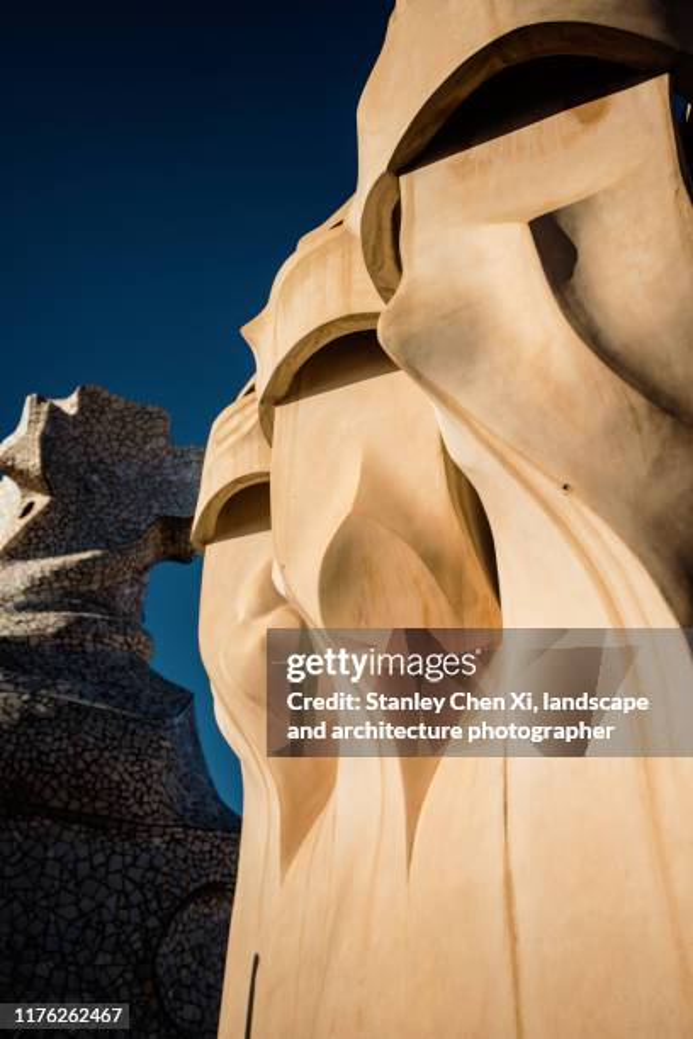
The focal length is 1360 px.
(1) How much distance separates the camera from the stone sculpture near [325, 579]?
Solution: Depth: 4.31 meters.
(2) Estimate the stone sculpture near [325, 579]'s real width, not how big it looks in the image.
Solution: 0.97 meters, roughly.
